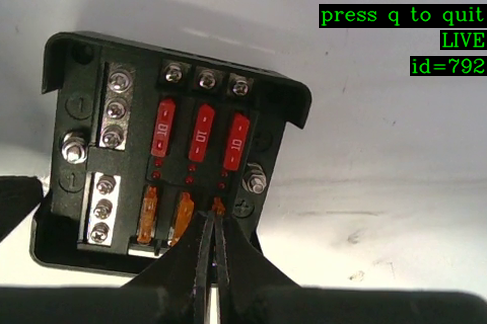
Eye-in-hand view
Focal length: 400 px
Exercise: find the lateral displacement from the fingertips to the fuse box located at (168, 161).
left by 0.5 inches
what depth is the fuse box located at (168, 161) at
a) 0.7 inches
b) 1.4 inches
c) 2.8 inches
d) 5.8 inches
d
